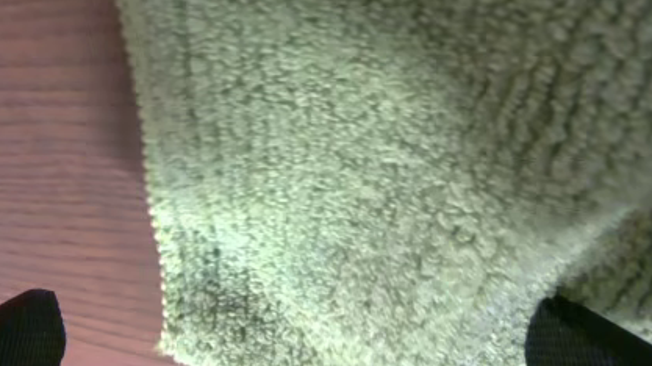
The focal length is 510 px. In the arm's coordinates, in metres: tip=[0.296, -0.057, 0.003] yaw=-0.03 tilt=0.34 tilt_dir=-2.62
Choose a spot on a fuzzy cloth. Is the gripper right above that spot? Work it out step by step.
Fuzzy cloth: at (413, 91)
Going straight down, the gripper lands at: (305, 262)
Gap right in the picture ≈ 0.016 m
Gap up in the picture ≈ 0.044 m
Picture right, in the arm's axes = (cos(yaw), sin(yaw)) = (cos(-0.03), sin(-0.03)) = (1.000, -0.030)
Picture up, in the arm's axes = (-sin(yaw), cos(yaw)) = (0.030, 1.000)
Move = gap right × picture right + gap up × picture up = 0.016 × (1.000, -0.030) + 0.044 × (0.030, 1.000) = (0.017, 0.044) m
New position = tip + move = (0.296, -0.057) + (0.017, 0.044) = (0.313, -0.013) m
Distance to move = √(0.017² + 0.044²) = 0.047 m
Lined up (within 0.02 m)? 0.047 ≥ 0.02, so no
